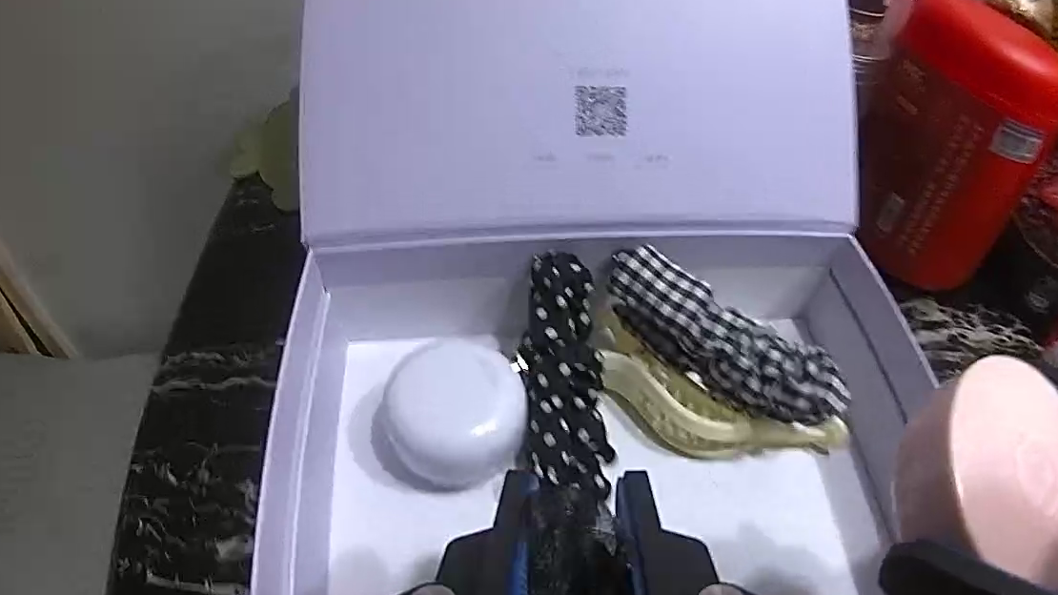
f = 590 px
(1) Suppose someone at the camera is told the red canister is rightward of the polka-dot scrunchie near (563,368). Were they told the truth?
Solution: Yes
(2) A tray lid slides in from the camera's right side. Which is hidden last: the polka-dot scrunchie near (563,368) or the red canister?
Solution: The polka-dot scrunchie
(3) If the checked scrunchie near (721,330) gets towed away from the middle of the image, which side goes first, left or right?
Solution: Right
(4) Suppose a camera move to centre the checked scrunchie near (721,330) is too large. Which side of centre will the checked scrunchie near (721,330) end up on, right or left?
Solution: Left
